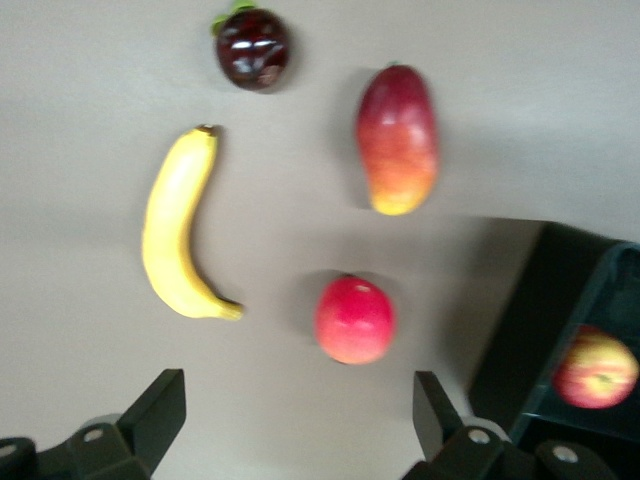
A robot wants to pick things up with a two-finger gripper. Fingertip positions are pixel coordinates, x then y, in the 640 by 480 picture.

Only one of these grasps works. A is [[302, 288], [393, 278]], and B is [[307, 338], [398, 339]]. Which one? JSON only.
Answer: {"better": "B", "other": "slips"}

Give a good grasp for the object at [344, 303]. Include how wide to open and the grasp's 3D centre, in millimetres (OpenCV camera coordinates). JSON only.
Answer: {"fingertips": [[307, 325], [401, 313]], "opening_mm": 90, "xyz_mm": [29, 71, 368]}

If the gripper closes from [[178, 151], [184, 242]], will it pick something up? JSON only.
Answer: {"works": false, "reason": "too_narrow"}

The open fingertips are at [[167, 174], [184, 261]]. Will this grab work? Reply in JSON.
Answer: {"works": false, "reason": "too_narrow"}

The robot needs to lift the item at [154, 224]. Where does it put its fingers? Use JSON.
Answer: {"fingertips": [[134, 236], [214, 224]]}

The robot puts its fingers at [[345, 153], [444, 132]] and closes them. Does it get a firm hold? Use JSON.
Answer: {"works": true}

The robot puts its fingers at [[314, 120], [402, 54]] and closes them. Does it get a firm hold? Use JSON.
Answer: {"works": false, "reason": "slips"}

